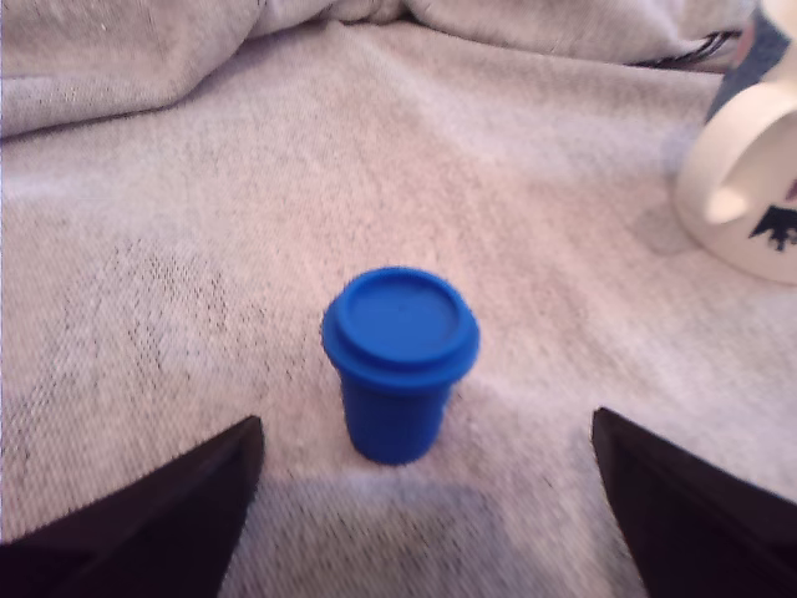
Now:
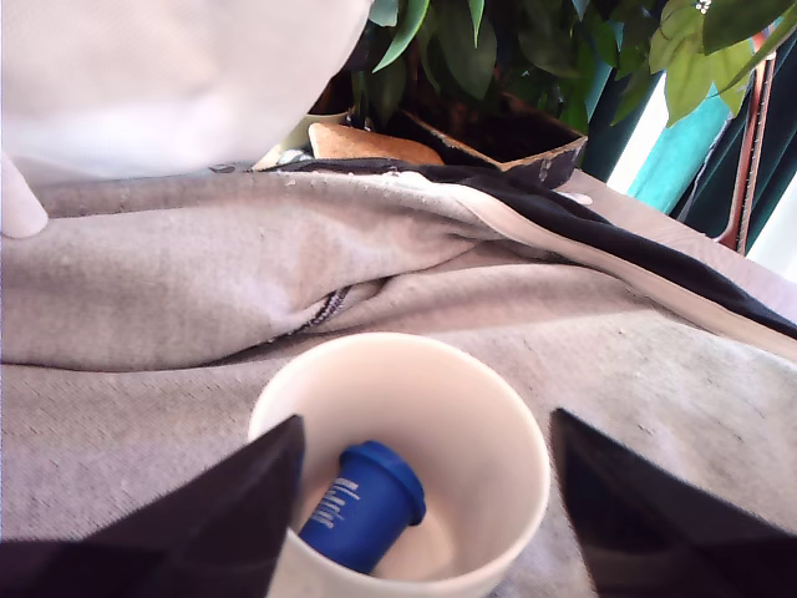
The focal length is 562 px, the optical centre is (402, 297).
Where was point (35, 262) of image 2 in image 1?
out of view
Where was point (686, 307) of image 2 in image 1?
out of view
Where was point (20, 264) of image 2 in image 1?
out of view
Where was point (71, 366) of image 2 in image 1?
[504, 43]
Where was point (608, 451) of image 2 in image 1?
on the gripper
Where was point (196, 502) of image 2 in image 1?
on the gripper
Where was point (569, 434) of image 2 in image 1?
on the gripper
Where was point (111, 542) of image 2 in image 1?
on the gripper
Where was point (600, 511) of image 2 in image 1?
on the gripper
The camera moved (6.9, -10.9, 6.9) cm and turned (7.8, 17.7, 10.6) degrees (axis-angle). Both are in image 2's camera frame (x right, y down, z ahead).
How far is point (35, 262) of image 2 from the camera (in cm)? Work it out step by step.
Match in image 1: out of view, so can't triangulate
Depth ≈ 21.6 cm
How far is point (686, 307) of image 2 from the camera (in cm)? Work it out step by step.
Match in image 1: out of view, so can't triangulate
Depth ≈ 34.9 cm
